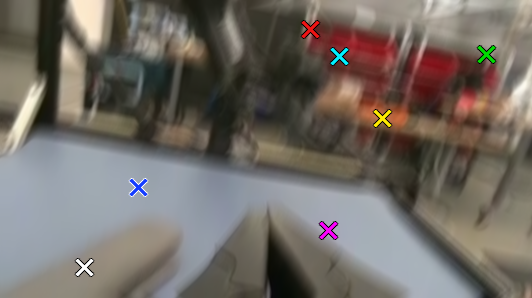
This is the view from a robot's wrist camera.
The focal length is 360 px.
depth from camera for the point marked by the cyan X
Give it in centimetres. About 407 cm.
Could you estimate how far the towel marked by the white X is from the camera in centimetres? It's 29 cm away.
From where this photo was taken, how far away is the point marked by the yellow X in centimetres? Roughly 319 cm from the viewpoint.
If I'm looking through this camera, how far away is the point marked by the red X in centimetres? Depth: 423 cm.
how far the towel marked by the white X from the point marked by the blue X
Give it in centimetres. Close to 26 cm.
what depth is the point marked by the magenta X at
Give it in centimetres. Its depth is about 57 cm.
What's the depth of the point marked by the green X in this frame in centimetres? Looks like 474 cm.
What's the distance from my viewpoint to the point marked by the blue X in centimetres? 55 cm from the camera.
